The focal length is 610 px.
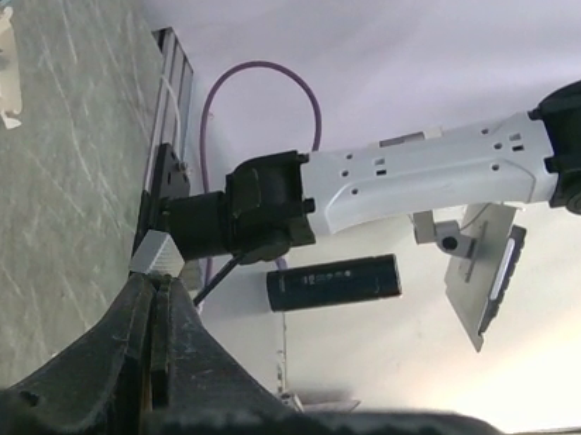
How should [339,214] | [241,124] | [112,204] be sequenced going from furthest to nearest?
1. [241,124]
2. [339,214]
3. [112,204]

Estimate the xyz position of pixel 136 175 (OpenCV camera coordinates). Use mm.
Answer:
(-146, -40, 561)

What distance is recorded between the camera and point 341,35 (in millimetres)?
779

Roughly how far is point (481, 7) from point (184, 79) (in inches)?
14.28

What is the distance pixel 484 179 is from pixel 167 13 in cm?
43.5

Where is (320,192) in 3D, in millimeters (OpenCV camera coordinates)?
(24, -22, 530)

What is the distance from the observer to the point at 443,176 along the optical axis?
1.688 ft

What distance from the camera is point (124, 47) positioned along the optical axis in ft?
1.94

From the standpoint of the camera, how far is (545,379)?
2.32 meters

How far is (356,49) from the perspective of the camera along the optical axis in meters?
0.80

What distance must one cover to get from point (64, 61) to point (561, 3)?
1.933 ft

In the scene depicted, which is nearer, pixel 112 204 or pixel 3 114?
pixel 3 114

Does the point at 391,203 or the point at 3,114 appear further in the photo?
the point at 391,203

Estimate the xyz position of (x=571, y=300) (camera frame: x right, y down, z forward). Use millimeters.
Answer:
(776, 233, 1863)

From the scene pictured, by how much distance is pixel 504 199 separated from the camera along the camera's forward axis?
1.715 feet

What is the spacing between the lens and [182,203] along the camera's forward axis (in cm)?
57.7

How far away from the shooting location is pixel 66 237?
16.39 inches

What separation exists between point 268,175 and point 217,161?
12.11 inches

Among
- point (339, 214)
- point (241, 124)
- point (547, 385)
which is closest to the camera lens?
point (339, 214)

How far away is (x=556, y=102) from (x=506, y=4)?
0.31m

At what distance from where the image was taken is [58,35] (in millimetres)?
455

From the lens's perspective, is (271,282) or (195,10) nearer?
(195,10)

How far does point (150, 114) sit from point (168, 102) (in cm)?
6.5
